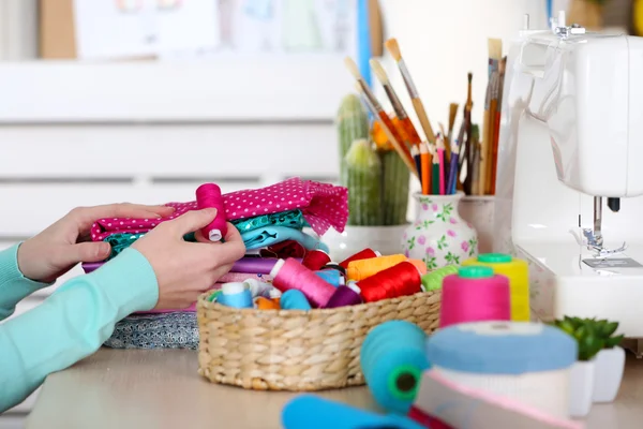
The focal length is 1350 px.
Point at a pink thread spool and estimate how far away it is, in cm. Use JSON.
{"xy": [475, 297], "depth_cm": 122.5}
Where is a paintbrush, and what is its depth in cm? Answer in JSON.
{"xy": [497, 127], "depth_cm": 192.6}
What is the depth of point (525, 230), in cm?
171.3
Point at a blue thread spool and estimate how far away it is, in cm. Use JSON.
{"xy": [394, 364], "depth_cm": 124.1}
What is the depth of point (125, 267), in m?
1.471
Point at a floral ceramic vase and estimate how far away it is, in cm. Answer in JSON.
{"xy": [439, 233], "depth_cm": 185.2}
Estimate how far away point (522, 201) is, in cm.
171.7
